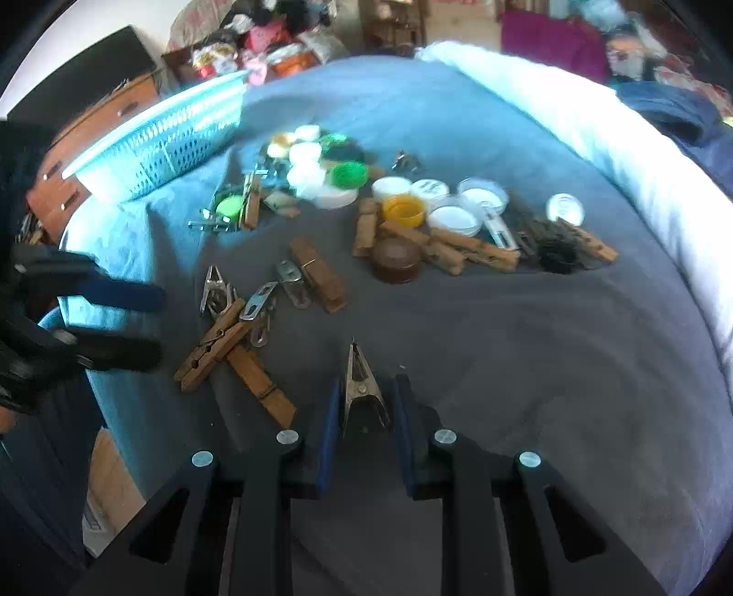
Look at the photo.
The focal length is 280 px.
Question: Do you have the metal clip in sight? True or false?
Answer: true

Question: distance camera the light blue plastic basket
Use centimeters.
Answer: Approximately 23.2 cm.

